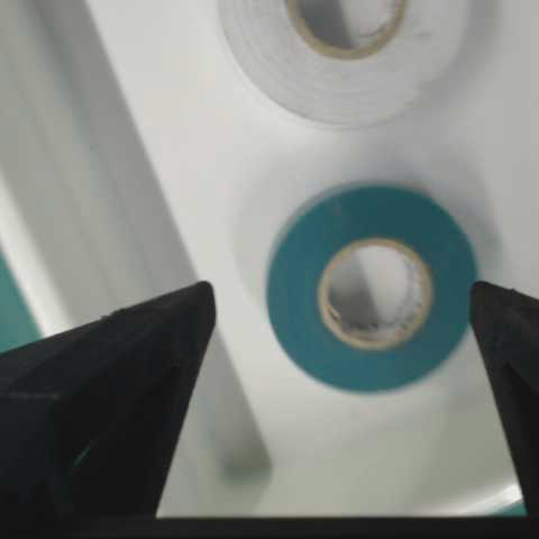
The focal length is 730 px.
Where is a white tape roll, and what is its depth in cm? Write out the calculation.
Pixel: (340, 87)
Opposite edges: (238, 63), (450, 63)
Size in the image = 450 - 238 = 212 px
True size ≈ 6.4 cm
Depth = focal length * true size / size in the image = 730 * 6.4 / 212 = 22.0 cm
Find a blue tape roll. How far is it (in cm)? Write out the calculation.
Pixel: (367, 212)
Opposite edges: (349, 390), (391, 186)
Size in the image = sqrt((391 - 349)^2 + (390 - 186)^2) = 208 px
True size ≈ 6.8 cm
Depth = focal length * true size / size in the image = 730 * 6.8 / 208 = 23.9 cm
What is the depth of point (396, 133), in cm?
24.2
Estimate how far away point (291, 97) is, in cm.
21.8
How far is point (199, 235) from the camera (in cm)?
24.0
